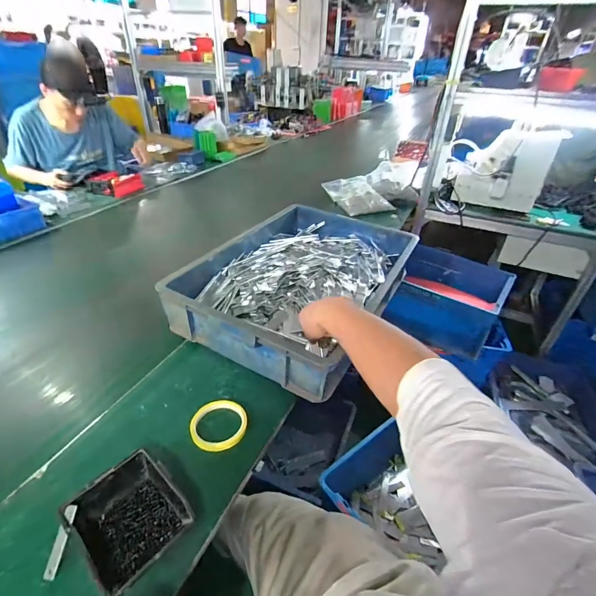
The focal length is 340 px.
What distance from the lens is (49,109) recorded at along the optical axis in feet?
5.152

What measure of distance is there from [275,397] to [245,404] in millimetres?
58

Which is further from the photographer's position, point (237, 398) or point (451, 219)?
point (451, 219)

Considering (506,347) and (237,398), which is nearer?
(237,398)

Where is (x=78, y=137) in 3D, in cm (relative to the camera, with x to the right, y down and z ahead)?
(-105.3, -77.4, 163.6)

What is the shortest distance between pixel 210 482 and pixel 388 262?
2.351ft

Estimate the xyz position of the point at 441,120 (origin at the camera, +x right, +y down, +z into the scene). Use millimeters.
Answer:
(588, -730, 1399)

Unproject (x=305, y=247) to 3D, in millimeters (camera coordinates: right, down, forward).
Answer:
(21, -144, 960)

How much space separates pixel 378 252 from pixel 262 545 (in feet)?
2.464

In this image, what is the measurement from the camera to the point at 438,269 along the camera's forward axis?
1674mm

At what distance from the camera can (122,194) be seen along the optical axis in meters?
1.508

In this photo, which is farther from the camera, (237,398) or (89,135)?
(89,135)

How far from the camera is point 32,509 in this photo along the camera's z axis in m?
0.488

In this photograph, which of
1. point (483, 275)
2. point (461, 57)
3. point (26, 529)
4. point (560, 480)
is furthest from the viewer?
point (483, 275)

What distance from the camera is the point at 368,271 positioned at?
907 mm

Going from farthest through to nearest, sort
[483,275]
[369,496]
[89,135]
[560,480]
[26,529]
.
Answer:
[89,135], [483,275], [369,496], [26,529], [560,480]

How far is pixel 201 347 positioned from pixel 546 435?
1.400 meters

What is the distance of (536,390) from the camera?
5.154 feet

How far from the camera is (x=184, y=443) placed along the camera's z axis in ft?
1.900

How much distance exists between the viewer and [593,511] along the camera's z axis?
223mm

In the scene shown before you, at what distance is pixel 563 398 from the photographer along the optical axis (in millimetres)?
1528

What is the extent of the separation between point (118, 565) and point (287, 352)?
1.179 ft

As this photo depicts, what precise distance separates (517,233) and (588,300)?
47.2 centimetres
